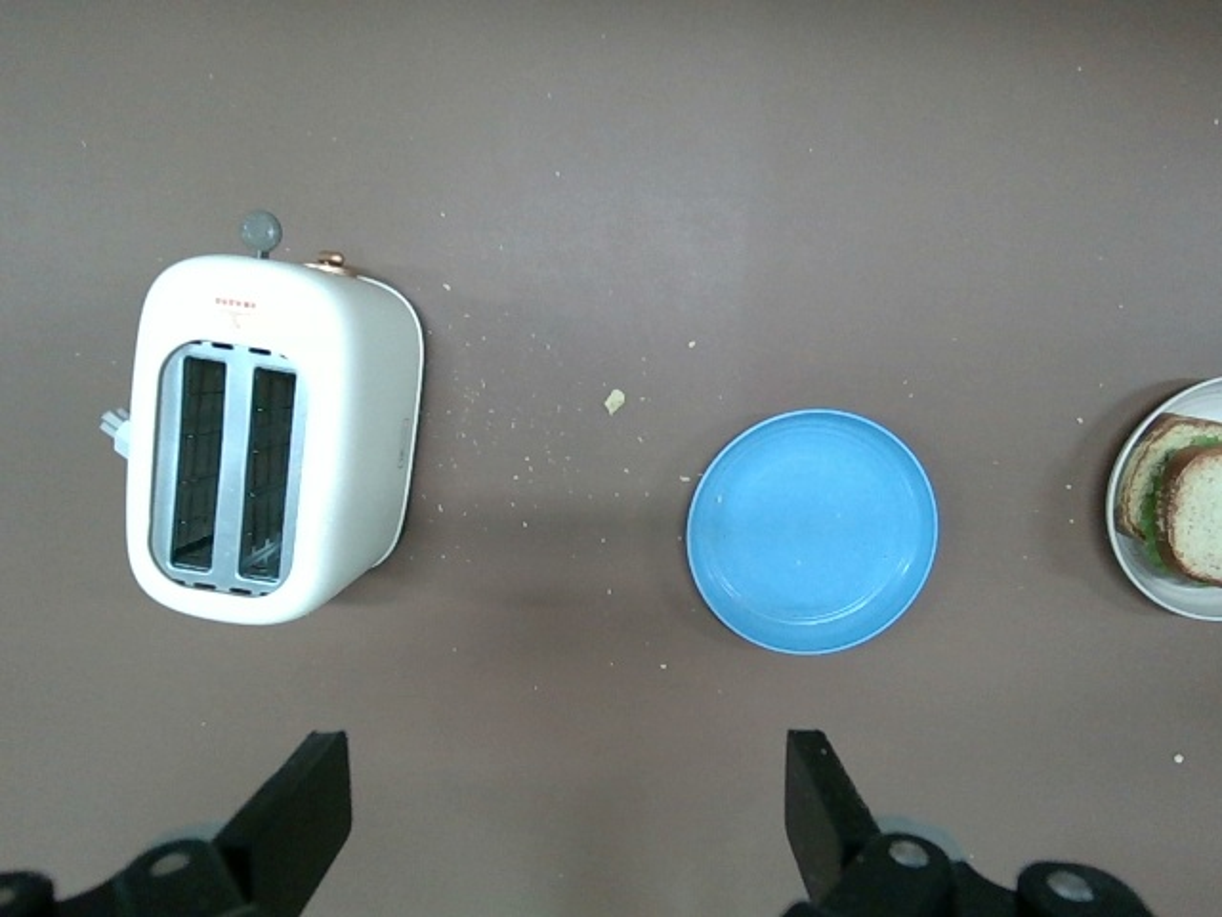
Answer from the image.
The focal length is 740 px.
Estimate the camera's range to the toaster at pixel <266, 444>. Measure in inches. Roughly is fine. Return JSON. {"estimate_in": 18}
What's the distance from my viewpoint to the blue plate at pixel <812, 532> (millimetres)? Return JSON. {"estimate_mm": 600}
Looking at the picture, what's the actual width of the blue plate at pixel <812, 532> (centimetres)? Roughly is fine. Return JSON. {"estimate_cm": 20}
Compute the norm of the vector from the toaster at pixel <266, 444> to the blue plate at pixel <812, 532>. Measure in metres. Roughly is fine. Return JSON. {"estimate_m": 0.41}
